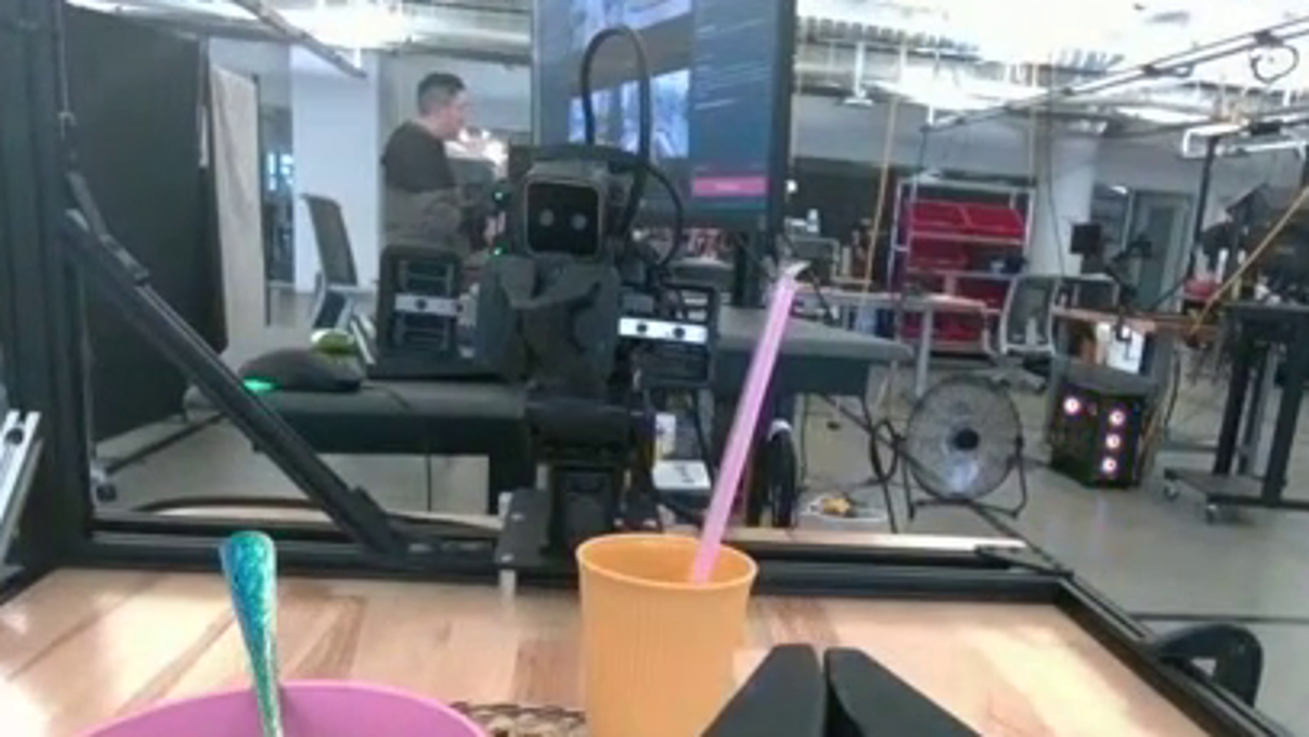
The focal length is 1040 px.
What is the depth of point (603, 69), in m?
1.280
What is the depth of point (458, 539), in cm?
79.2
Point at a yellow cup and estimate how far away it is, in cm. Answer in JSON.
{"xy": [667, 629], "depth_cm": 44.1}
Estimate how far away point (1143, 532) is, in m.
4.695
